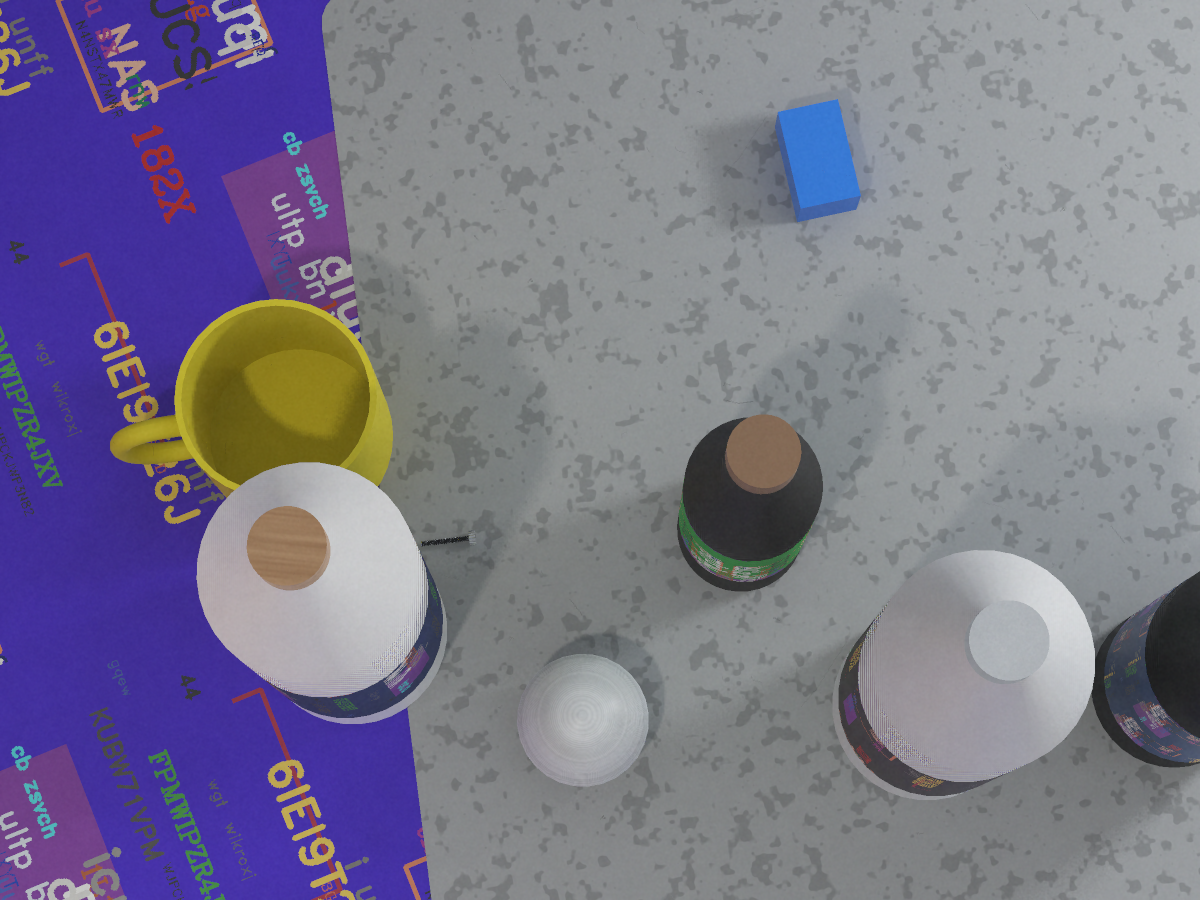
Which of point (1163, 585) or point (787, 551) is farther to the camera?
point (1163, 585)

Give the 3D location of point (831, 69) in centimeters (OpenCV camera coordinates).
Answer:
(11.2, -18.5, 151.5)

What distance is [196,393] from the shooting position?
1425mm

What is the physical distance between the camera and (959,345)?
1493 millimetres

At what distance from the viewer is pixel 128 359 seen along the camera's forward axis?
1493mm

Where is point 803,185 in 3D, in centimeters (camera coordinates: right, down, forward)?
(9.6, -12.5, 147.7)

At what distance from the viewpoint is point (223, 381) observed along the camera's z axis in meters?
1.473

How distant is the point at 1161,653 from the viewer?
4.205ft

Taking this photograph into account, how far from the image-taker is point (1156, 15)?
4.982 feet

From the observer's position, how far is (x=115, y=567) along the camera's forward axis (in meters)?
1.477

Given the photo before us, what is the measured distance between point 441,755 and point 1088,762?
303 millimetres

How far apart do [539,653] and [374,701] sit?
0.120 metres

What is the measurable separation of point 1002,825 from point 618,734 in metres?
0.191

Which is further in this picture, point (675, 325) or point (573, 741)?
point (675, 325)

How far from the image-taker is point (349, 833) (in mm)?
1457

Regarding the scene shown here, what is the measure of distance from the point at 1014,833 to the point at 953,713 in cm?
27.0

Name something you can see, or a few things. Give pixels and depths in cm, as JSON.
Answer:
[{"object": "bottle", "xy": [964, 676], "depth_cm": 118.5}]
